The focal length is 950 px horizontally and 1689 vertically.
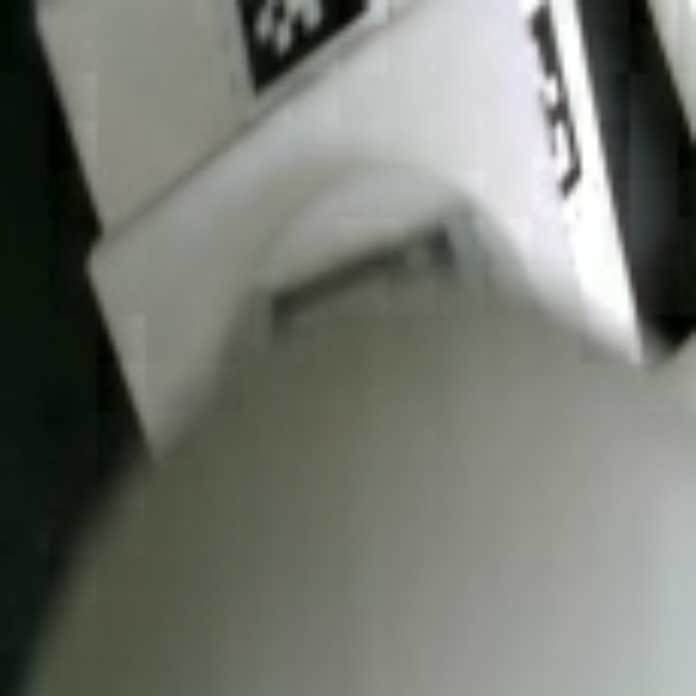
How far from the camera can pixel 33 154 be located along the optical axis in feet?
0.603

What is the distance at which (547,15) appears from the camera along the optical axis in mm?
161

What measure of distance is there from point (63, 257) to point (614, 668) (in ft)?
0.471

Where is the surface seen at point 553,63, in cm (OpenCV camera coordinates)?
(3.5, -2.7, 16.1)

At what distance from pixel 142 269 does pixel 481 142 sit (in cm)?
4.5

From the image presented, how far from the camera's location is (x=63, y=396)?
0.192 metres

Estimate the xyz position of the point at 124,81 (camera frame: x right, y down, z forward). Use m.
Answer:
(-0.036, -0.024, 0.156)

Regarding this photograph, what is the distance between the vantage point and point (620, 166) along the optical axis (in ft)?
0.598

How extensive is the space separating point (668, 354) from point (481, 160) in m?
0.080

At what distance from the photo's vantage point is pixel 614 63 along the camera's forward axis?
0.179 m

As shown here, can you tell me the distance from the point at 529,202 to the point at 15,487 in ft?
0.386

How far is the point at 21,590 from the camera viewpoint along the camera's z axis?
19.9cm

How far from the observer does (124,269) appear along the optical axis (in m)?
0.124

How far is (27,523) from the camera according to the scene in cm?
19.7

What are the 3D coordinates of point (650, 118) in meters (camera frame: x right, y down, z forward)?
(0.058, -0.025, 0.180)

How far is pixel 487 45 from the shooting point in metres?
0.122
